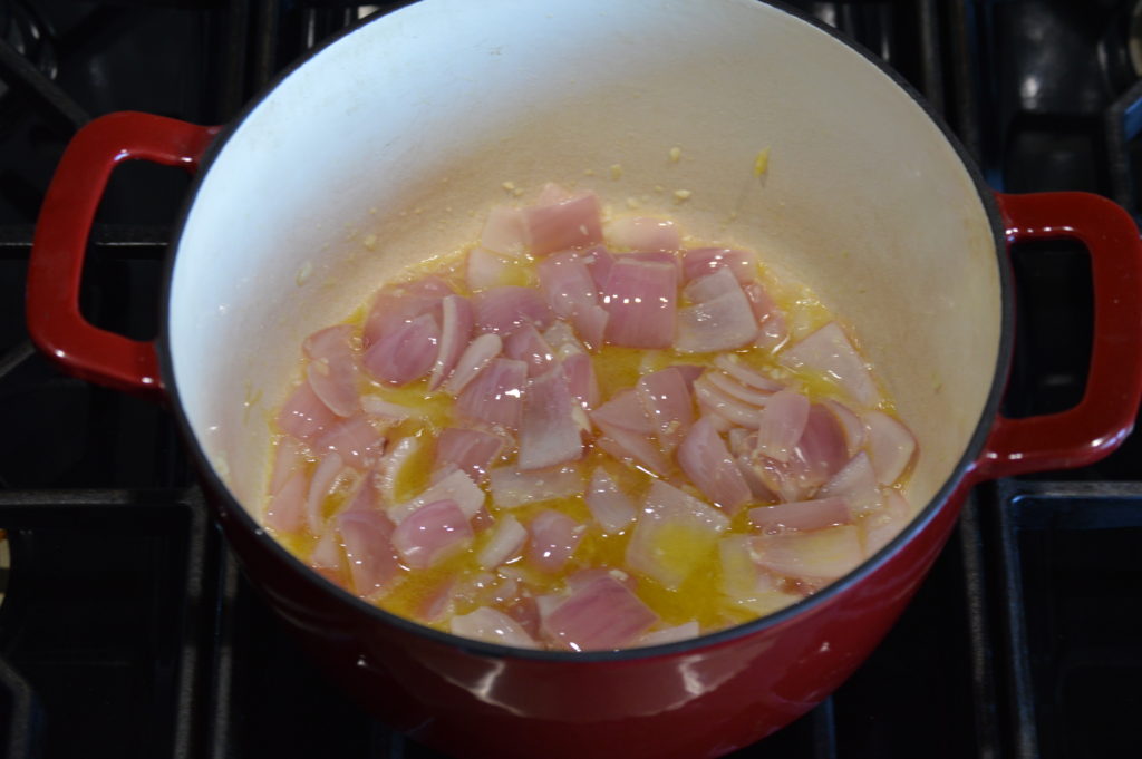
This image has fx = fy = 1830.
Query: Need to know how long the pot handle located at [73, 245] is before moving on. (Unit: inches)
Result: 3in
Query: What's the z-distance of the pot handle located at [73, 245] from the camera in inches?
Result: 20in
